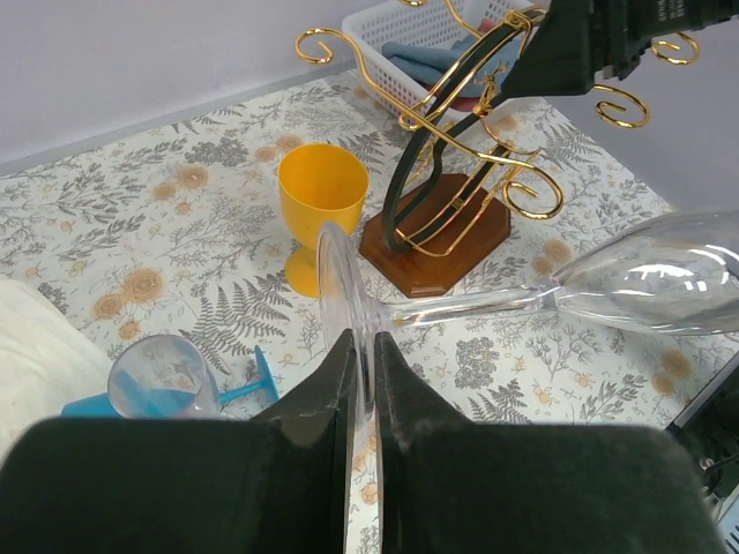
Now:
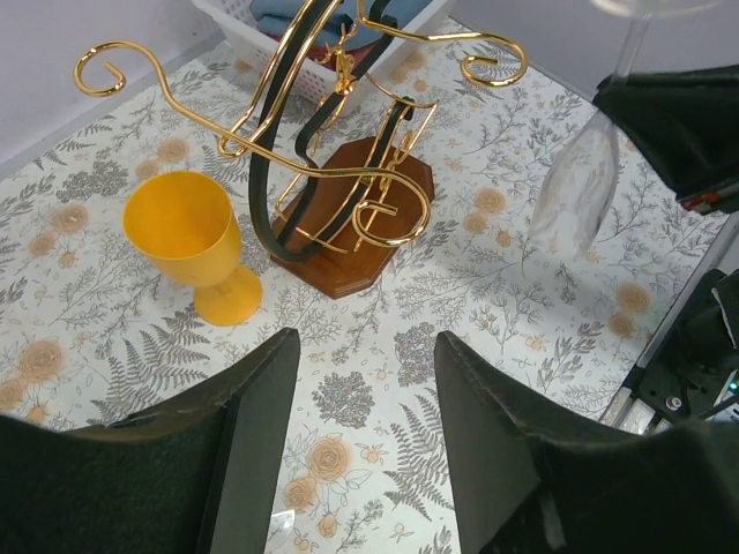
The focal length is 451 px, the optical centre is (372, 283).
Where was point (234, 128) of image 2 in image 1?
[412, 108]
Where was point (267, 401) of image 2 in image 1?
on the gripper
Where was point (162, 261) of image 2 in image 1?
[304, 208]
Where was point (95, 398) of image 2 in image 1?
[182, 328]
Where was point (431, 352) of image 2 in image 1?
[488, 364]
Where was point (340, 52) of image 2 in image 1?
[491, 81]
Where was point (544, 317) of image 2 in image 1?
[593, 360]
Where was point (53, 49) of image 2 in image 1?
[220, 41]
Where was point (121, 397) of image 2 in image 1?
[206, 333]
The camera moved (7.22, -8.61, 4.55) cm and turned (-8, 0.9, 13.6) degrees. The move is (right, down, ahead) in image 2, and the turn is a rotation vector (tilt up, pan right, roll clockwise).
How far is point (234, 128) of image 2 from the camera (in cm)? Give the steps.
In image 1: (412, 108)
Lens distortion: small
Corrected for the turn = (412, 108) rotated by (8, -0.9, -13.6) degrees = (355, 27)
Shift in x = 355 - 234 = 121 px
Pixels from centre = 355 - 372 = -17 px
Depth = (focal length × move right - pixels from centre × move ahead) / shift = (451 × 7.22 - (-17) × 4.55) / 121 = (3256.22 - (-77.35)) / 121 = 3333.57 / 121 = 27.6 cm
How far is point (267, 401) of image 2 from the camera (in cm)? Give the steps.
In image 1: it moves with the camera, so can't triangulate
Estimated depth ≈ 10.9 cm
